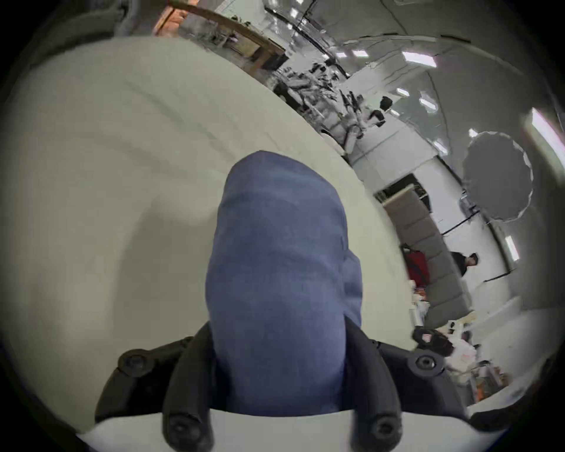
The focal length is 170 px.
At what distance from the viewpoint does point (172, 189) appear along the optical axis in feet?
0.385

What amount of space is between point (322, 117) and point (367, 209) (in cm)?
281.8

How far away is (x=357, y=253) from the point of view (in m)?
0.333

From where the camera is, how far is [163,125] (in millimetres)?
134

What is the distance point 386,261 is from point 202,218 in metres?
0.586

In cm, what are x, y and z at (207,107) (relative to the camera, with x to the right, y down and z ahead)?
(-12.3, -19.3, 20.8)

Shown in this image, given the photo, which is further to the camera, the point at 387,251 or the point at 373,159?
the point at 373,159

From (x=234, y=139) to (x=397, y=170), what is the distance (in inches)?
125.88

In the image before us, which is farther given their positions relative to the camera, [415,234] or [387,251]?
[415,234]

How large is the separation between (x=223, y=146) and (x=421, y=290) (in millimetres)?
1241

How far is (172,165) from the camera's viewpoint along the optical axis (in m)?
0.125

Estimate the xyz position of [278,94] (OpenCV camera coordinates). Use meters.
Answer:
(-0.084, -2.679, 2.687)

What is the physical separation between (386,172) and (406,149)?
639 mm

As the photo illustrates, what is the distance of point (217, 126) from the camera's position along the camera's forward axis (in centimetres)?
20.3

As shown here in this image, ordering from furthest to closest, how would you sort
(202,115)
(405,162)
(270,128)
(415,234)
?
(405,162) → (415,234) → (270,128) → (202,115)

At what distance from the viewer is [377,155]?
2.826 metres

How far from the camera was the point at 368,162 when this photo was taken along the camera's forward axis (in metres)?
2.971

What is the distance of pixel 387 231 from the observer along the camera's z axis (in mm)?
829

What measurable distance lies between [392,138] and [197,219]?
385.1 cm

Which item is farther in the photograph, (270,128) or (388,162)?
(388,162)

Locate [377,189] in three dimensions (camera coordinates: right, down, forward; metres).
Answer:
(1.731, -0.685, 2.681)

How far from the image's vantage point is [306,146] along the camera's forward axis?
466 millimetres

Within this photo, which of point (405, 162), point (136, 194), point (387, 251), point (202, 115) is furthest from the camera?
point (405, 162)
